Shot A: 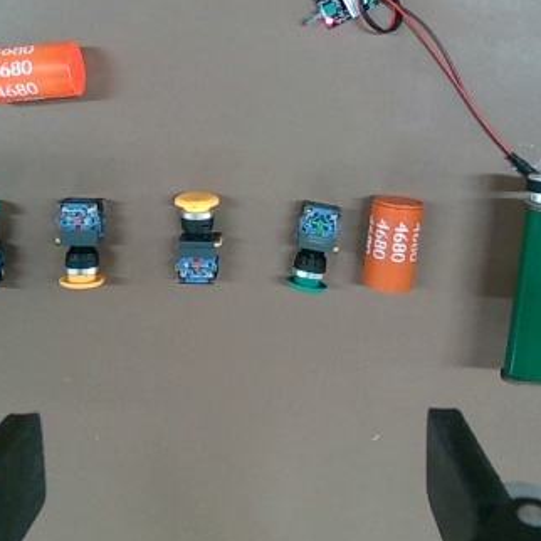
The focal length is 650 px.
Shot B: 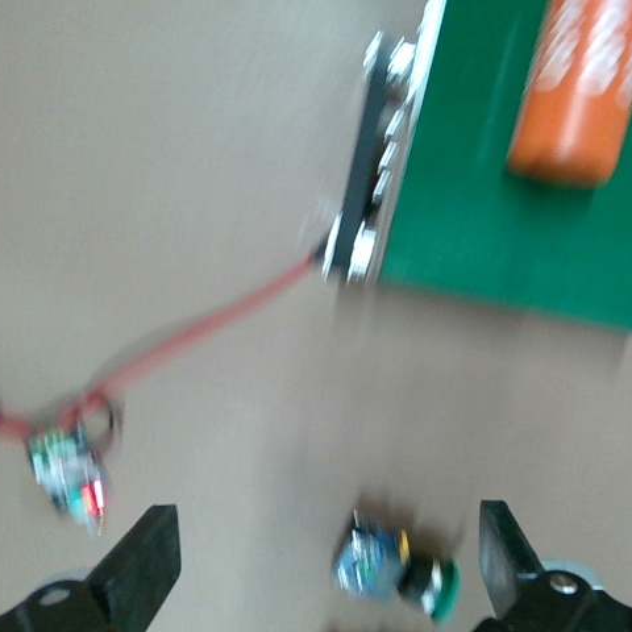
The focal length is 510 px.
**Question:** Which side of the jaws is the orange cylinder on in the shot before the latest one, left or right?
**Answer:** left

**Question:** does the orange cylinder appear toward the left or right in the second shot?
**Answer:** right

